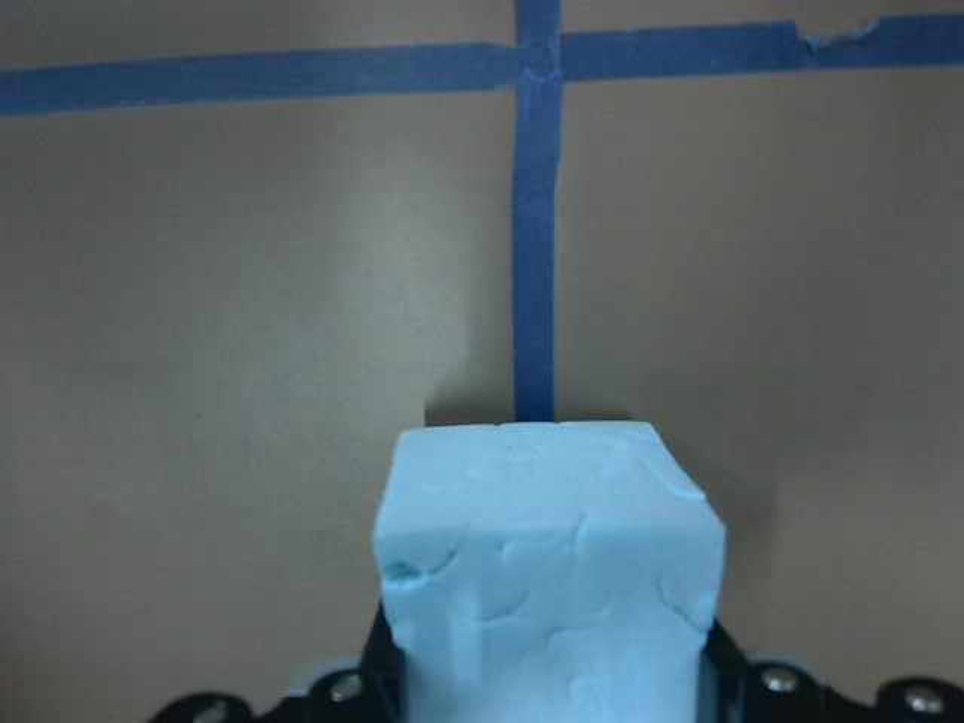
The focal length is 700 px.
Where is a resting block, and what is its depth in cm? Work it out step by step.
Location: (550, 553)
Opposite edges: (380, 572), (722, 572)
Span in the image = 722 - 380 = 342 px
Physical span ≈ 5.7 cm
Distance from the camera = focal length * physical span / span in the image = 700 * 5.7 / 342 = 11.7 cm
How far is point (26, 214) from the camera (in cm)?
17.7
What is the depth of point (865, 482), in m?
0.175
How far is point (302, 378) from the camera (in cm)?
18.2
